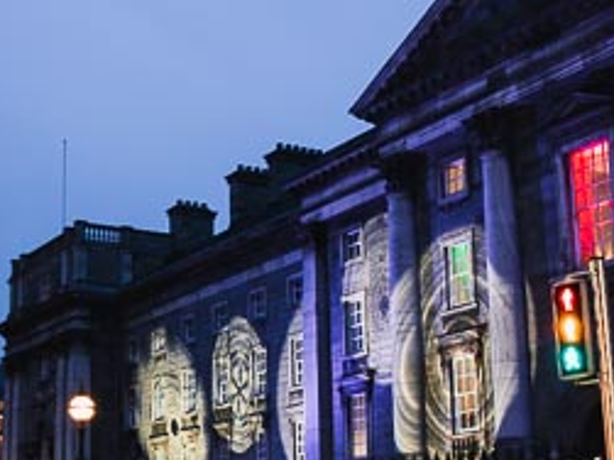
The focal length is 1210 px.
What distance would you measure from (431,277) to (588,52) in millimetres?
8097

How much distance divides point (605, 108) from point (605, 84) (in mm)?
695

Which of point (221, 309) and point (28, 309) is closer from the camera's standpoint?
point (221, 309)

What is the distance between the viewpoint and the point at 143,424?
5560cm

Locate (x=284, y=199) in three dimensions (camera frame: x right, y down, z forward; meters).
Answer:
(-1.00, -1.22, 51.05)

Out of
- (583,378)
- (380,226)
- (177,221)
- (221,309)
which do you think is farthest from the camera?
(177,221)

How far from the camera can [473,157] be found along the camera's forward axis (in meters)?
37.0

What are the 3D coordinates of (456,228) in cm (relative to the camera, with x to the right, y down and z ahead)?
(424, 3, 3702)

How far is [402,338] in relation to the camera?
1477 inches

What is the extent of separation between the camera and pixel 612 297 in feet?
104

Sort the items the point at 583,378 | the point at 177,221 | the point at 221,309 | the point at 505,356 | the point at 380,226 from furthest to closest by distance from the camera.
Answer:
the point at 177,221 → the point at 221,309 → the point at 380,226 → the point at 505,356 → the point at 583,378

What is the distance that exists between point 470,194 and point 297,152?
738 inches

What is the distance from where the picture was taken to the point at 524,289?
112ft

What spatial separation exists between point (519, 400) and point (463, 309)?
429cm

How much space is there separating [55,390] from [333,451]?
2416 centimetres

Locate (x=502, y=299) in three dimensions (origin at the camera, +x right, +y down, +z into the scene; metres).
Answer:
(5.13, 1.94, 33.96)

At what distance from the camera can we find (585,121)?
3368cm

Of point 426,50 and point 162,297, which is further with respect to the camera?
point 162,297

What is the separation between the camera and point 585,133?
3374 centimetres

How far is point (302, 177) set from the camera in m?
44.4

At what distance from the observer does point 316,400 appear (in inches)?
1668

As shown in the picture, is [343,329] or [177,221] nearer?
[343,329]

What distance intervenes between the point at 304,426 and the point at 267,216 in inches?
414
